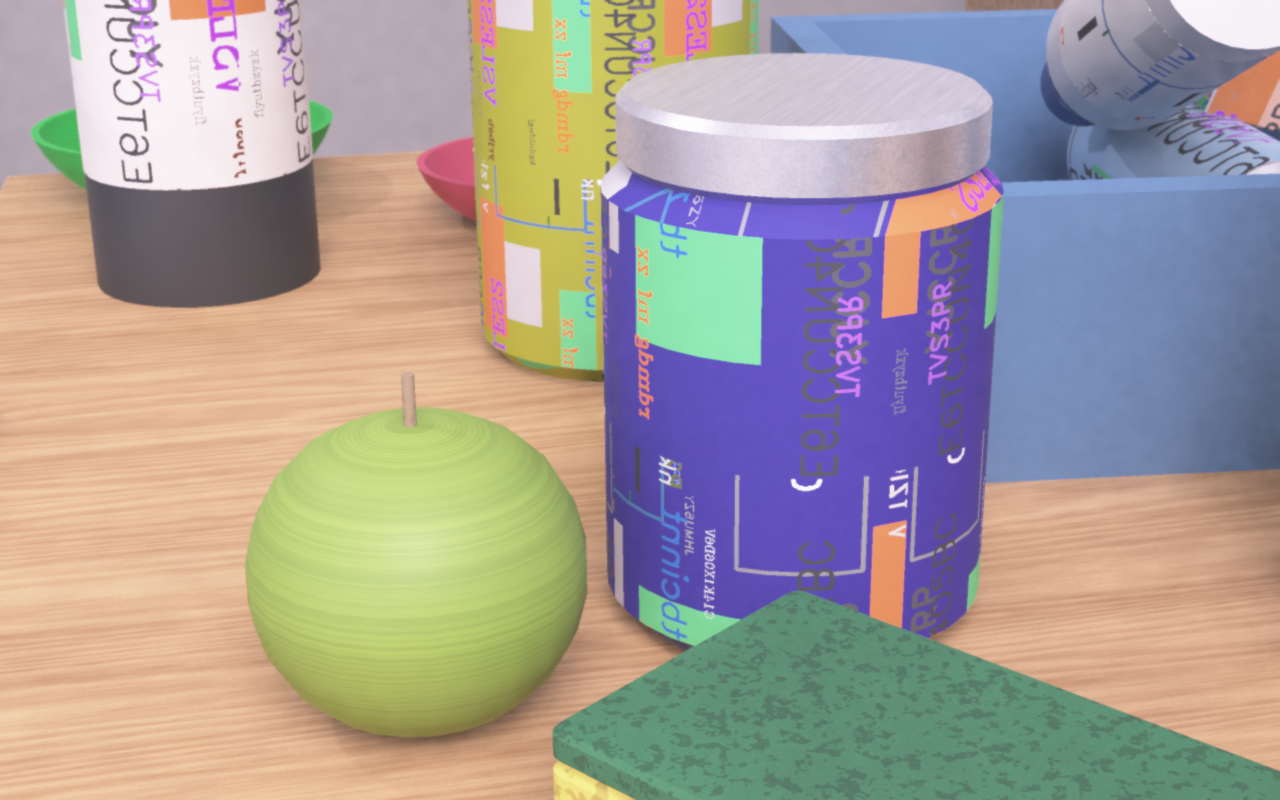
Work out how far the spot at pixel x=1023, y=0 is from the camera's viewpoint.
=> 3385 millimetres.
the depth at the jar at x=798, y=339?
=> 348 millimetres.
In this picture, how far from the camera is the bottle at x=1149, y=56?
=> 516 millimetres.
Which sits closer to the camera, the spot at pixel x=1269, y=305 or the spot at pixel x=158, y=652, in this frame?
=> The spot at pixel x=158, y=652.
